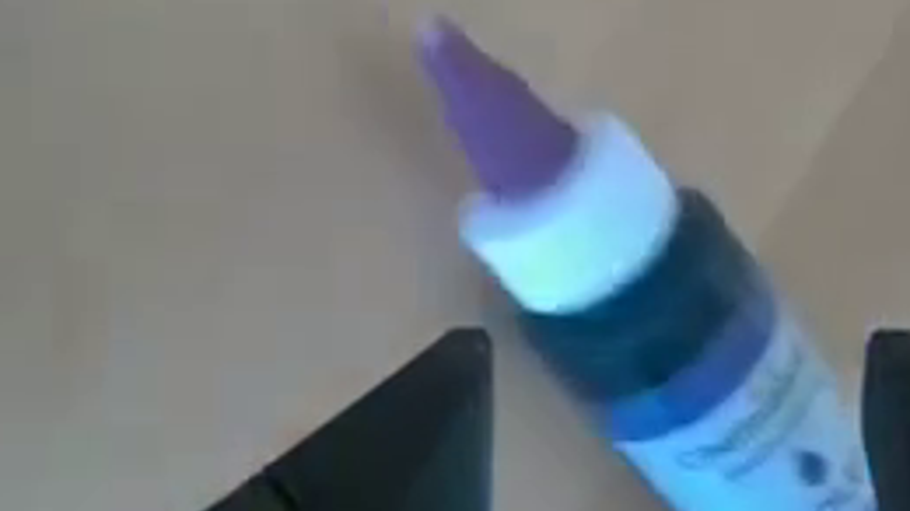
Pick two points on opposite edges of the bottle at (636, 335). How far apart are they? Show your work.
True size ~ 3.3 cm
Edges: (572, 388), (744, 249)
Apparent size = sqrt((744 - 572)**2 + (388 - 249)**2) = 221 px
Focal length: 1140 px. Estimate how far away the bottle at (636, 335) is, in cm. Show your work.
Distance = focal length * true size / apparent size = 1140 * 3.3 / 221 = 17.0 cm
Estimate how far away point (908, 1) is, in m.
0.216
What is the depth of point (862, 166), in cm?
21.6
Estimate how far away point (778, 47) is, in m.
0.201
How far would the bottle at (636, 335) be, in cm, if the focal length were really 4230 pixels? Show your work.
Distance = focal length * true size / apparent size = 4230 * 3.3 / 221 = 63.2 cm
